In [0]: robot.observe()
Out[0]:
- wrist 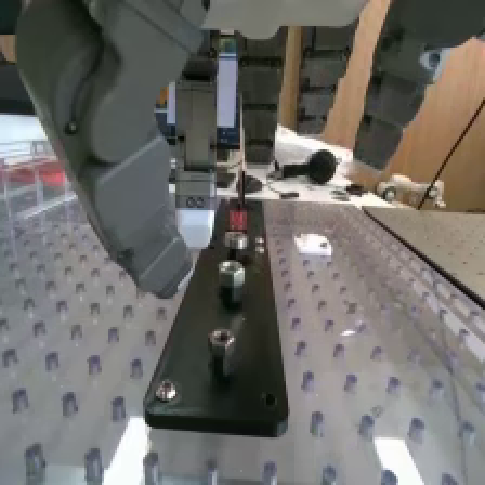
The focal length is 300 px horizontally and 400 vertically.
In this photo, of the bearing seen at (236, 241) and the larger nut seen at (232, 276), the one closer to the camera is the larger nut.
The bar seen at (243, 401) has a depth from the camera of 14.4 centimetres.
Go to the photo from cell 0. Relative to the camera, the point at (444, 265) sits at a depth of 33.2 centimetres.
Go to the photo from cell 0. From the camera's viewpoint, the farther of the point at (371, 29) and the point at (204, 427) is the point at (371, 29).
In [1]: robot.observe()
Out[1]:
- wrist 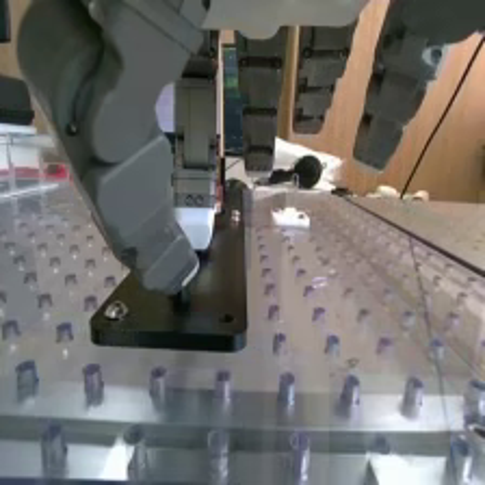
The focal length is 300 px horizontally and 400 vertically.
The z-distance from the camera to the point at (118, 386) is 10.8 centimetres.
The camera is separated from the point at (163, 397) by 10.5 centimetres.
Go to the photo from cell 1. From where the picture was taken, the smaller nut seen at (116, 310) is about 13.6 centimetres away.
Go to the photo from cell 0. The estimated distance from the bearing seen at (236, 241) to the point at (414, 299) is 16.2 centimetres.
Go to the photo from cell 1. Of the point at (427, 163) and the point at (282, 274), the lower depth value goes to the point at (282, 274).
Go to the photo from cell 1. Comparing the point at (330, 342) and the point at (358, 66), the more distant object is the point at (358, 66).
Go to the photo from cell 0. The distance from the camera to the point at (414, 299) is 25.7 centimetres.
